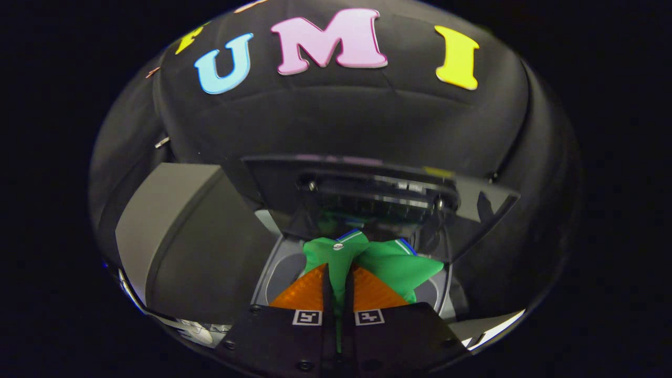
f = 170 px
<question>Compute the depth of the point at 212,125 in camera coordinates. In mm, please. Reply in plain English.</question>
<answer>The scene depth at the point at 212,125 is 599 mm.</answer>
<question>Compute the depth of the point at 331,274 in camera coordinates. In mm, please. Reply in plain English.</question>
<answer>The scene depth at the point at 331,274 is 122 mm.</answer>
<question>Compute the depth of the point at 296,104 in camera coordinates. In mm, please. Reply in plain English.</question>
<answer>The scene depth at the point at 296,104 is 522 mm.</answer>
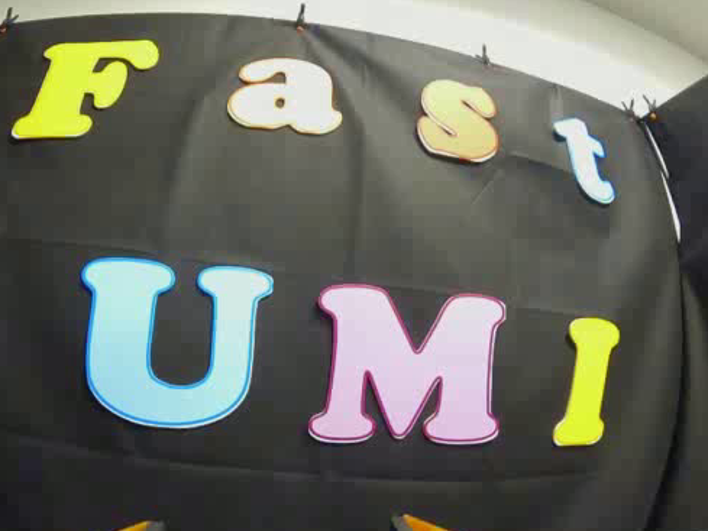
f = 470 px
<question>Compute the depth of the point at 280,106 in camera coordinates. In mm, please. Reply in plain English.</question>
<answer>The scene depth at the point at 280,106 is 943 mm.</answer>
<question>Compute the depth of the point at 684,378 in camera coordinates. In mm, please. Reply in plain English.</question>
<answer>The scene depth at the point at 684,378 is 1026 mm.</answer>
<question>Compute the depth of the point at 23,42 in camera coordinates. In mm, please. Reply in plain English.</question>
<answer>The scene depth at the point at 23,42 is 831 mm.</answer>
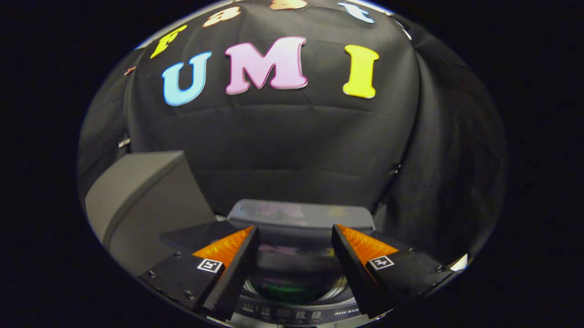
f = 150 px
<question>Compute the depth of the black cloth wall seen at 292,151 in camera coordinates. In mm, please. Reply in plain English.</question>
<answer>The scene depth at the black cloth wall seen at 292,151 is 694 mm.</answer>
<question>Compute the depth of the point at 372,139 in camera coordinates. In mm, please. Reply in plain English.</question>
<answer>The scene depth at the point at 372,139 is 657 mm.</answer>
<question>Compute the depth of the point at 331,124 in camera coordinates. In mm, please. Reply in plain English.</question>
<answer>The scene depth at the point at 331,124 is 620 mm.</answer>
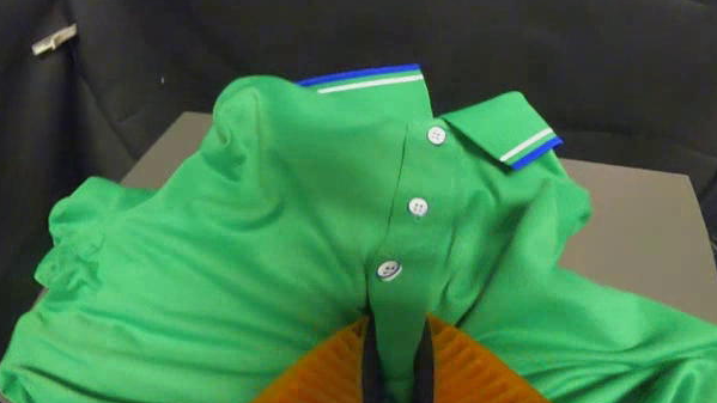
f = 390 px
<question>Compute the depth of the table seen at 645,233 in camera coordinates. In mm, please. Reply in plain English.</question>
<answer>The scene depth at the table seen at 645,233 is 180 mm.</answer>
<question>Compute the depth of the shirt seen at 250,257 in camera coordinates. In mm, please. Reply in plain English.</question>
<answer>The scene depth at the shirt seen at 250,257 is 170 mm.</answer>
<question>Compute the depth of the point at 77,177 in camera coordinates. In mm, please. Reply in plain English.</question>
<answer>The scene depth at the point at 77,177 is 804 mm.</answer>
